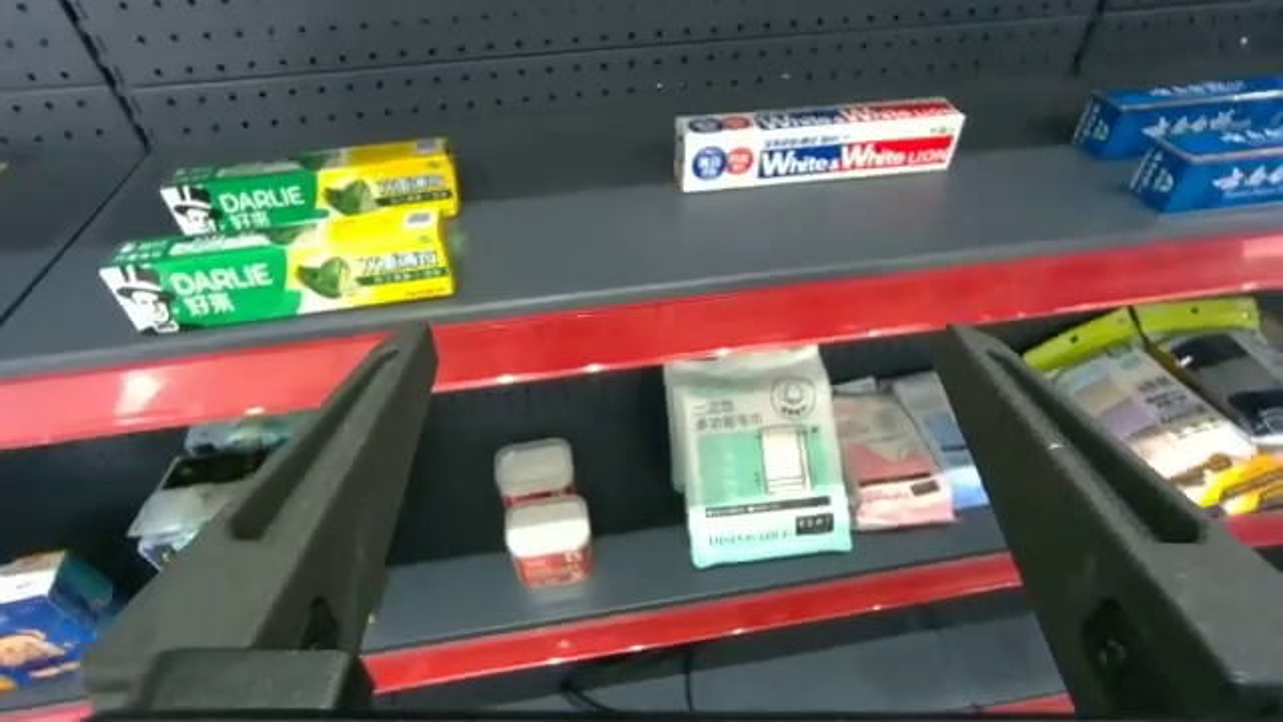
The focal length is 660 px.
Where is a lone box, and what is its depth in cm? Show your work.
Position in the image: (820, 147)
Edge pixels: (677, 155), (959, 135)
Size in the image = sqrt((959 - 677)**2 + (155 - 135)**2) = 283 px
Actual size ~ 21.0 cm
Depth = focal length * actual size / size in the image = 660 * 21.0 / 283 = 49.0 cm
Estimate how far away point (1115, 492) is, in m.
0.089
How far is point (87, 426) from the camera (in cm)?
37.6
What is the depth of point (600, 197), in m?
0.483
